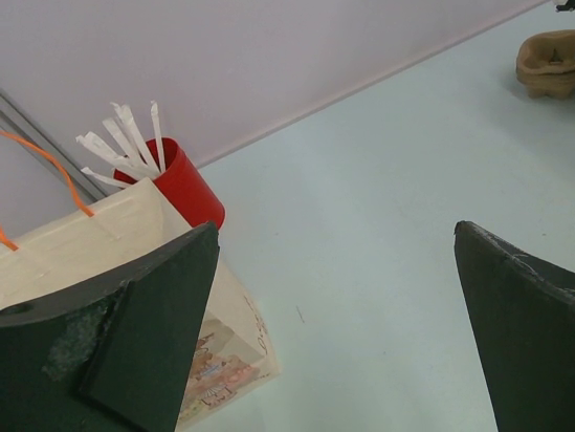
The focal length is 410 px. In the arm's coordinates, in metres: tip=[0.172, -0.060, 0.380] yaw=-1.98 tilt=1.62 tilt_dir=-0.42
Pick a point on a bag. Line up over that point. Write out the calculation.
Bag: at (112, 232)
Where the gripper would land: below the image
Gap right in the image ~ -0.262 m
Gap up in the image ~ 0.145 m
Image right, in the arm's axes = (cos(yaw), sin(yaw)) = (cos(-1.98), sin(-1.98)) = (-0.398, -0.917)
Image up, in the arm's axes = (-sin(yaw), cos(yaw)) = (0.917, -0.398)
Move = gap right * image right + gap up * image up = -0.262 * (-0.398, -0.917) + 0.145 * (0.917, -0.398) = (0.237, 0.183) m
New position = tip + move = (0.172, -0.060) + (0.237, 0.183) = (0.409, 0.123) m
Length of the move = sqrt(0.237**2 + 0.183**2) = 0.299 m
Lined up to begin with (within 0.02 m)? 0.299 >= 0.02, so no
